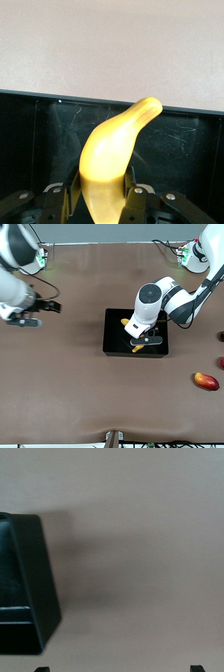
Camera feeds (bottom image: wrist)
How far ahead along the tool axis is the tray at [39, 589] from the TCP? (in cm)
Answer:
Approximately 23.1 cm.
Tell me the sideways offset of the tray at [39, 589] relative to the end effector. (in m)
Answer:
For the tray at [39, 589]: 0.146 m to the left.
